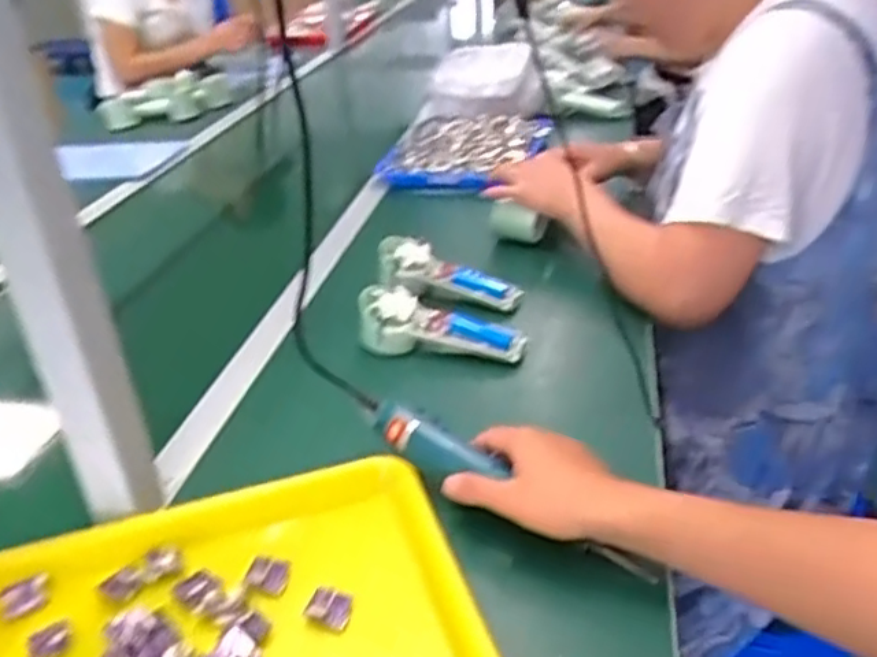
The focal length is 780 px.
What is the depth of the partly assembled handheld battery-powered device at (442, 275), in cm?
92.1
